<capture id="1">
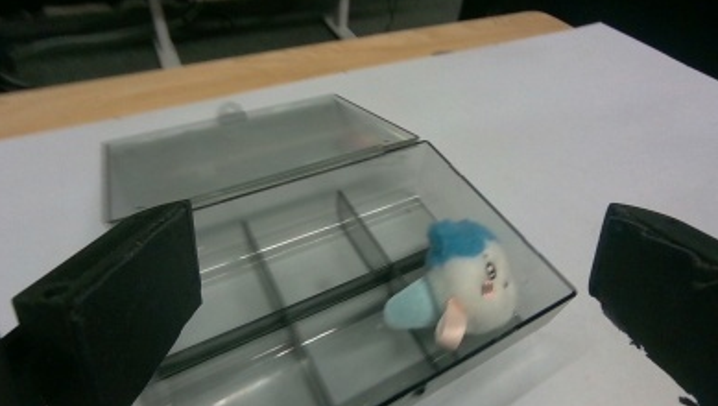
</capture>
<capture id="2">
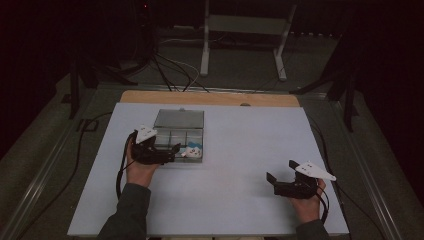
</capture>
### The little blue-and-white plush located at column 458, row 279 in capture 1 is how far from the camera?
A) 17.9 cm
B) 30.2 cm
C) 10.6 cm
A)

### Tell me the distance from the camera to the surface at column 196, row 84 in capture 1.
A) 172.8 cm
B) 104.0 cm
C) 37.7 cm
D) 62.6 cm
C)

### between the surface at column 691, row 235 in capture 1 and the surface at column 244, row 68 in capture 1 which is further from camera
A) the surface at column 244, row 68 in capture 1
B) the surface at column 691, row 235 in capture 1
A)

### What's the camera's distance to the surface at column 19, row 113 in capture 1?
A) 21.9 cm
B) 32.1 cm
B)

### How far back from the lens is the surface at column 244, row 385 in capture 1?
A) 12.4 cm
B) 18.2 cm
B)

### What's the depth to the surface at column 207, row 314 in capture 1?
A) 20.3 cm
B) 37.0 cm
A)

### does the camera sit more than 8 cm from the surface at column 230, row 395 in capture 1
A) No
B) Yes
B)

